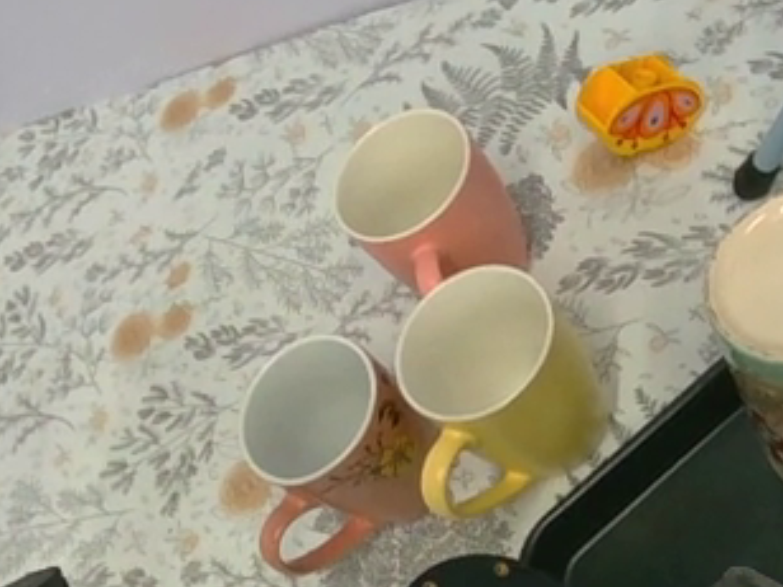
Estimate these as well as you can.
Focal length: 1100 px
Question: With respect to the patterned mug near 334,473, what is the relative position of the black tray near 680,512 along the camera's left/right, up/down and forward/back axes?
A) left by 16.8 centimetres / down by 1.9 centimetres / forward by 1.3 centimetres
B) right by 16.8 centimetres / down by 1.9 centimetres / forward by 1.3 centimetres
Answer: B)

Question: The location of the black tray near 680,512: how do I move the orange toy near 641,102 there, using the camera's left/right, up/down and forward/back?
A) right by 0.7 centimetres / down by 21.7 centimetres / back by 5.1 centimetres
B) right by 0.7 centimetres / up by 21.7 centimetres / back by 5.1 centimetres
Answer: A)

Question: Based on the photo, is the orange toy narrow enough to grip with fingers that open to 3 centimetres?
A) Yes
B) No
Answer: B)

